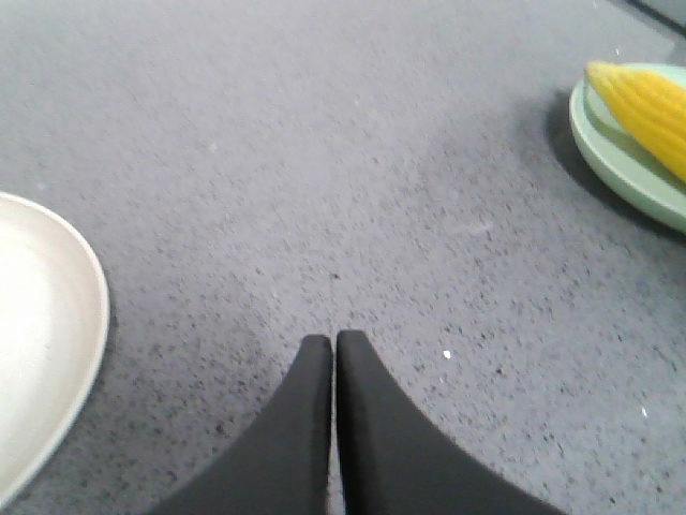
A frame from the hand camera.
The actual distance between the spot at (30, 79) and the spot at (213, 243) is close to twenty centimetres.
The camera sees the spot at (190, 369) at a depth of twenty-three centimetres.
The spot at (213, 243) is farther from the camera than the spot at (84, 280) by four centimetres.
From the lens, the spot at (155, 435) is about twenty-one centimetres away.
